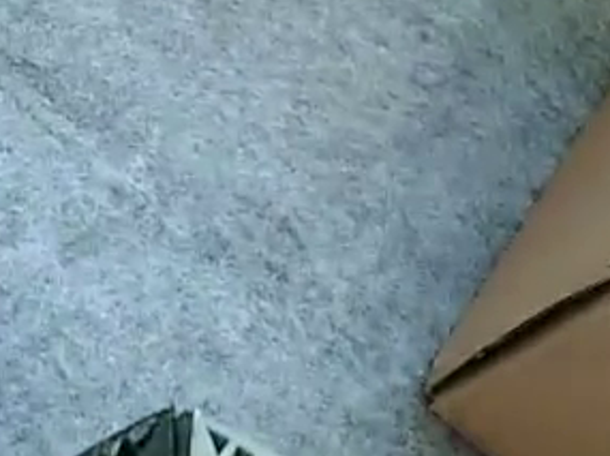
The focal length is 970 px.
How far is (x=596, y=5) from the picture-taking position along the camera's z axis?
31.1 cm

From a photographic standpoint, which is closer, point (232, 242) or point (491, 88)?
point (232, 242)

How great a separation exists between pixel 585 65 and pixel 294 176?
116mm

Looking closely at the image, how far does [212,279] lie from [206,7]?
0.233 ft

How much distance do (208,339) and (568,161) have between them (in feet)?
0.388

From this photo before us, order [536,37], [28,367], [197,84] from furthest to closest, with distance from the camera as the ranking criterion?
[536,37] > [197,84] > [28,367]

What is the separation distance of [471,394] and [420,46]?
0.339 feet

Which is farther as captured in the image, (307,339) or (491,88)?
(491,88)

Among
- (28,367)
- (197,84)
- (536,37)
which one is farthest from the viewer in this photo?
(536,37)

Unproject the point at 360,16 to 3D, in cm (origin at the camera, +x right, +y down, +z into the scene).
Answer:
(1.4, -5.4, 25.5)

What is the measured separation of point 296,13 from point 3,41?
0.078 metres

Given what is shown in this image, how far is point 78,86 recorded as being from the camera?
7.85 inches

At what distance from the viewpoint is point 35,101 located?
0.631 ft

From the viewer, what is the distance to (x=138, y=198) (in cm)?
19.5

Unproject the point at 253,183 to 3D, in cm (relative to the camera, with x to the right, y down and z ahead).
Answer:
(-1.1, -1.0, 21.4)

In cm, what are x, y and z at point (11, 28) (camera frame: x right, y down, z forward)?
(-6.0, -4.1, 19.8)

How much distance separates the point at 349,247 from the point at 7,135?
0.258 feet

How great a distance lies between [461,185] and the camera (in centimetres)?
24.6

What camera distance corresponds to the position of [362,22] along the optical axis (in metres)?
0.254

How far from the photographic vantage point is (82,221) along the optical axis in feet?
0.608

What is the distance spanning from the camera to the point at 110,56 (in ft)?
0.679

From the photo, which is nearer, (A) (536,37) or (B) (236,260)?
(B) (236,260)

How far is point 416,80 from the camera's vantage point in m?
0.255
